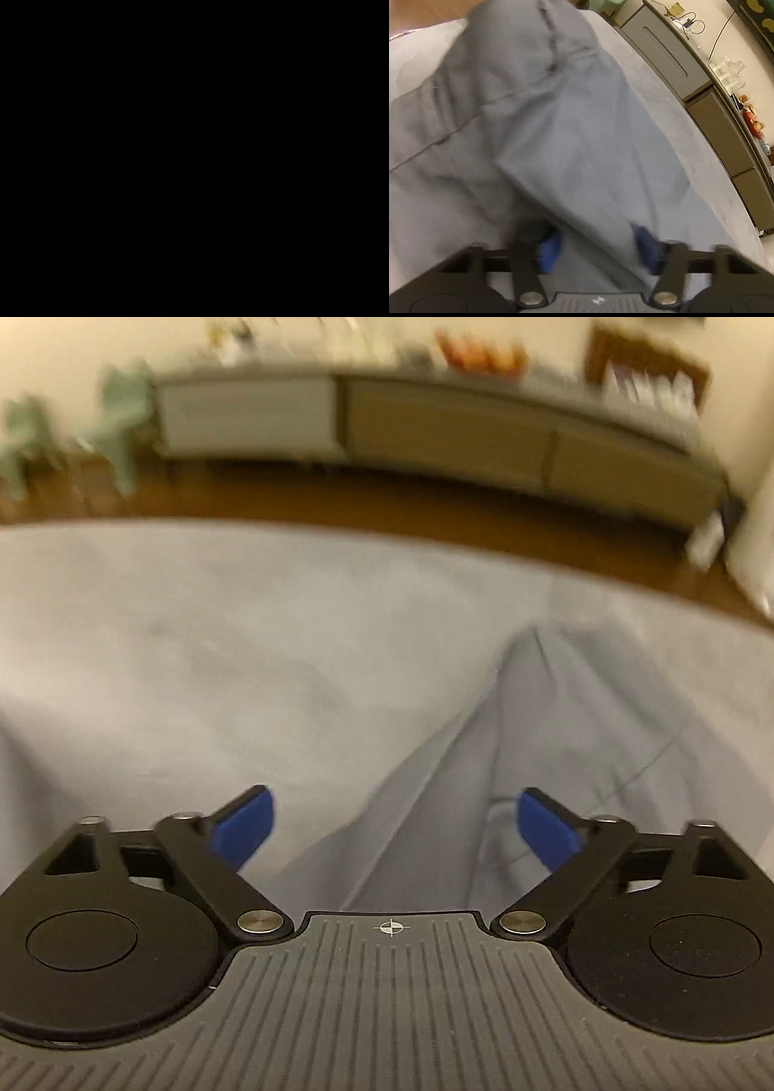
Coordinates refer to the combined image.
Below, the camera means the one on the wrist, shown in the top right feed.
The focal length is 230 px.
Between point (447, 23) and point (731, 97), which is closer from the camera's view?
point (447, 23)

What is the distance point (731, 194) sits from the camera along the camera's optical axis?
0.445 meters

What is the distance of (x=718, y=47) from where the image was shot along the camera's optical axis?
125.9cm

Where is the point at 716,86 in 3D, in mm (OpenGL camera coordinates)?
(795, 440, -1139)

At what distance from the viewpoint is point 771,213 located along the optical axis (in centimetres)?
118.8

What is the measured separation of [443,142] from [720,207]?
1.508 feet

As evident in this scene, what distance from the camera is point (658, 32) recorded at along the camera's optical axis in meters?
1.184

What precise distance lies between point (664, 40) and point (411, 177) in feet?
4.693

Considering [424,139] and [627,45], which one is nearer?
[424,139]

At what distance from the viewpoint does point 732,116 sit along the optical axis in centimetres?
115.6

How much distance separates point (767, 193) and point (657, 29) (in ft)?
4.330

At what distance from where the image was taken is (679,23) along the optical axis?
1186mm

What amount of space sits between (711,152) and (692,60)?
0.964m

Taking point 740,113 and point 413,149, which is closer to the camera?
point 413,149

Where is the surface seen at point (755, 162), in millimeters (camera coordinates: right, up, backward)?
(1133, -7, -1162)

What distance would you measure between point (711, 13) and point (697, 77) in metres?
0.572

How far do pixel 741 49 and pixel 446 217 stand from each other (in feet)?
5.835

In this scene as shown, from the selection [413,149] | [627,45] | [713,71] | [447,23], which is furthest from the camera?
[713,71]

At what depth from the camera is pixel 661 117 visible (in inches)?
14.94

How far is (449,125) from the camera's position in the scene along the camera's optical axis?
135 millimetres

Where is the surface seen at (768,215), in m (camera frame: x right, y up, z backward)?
(1.388, -0.406, -1.208)

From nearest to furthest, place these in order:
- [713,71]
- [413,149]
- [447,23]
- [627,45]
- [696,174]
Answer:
[413,149], [447,23], [696,174], [627,45], [713,71]

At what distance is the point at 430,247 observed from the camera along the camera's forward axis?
0.121m
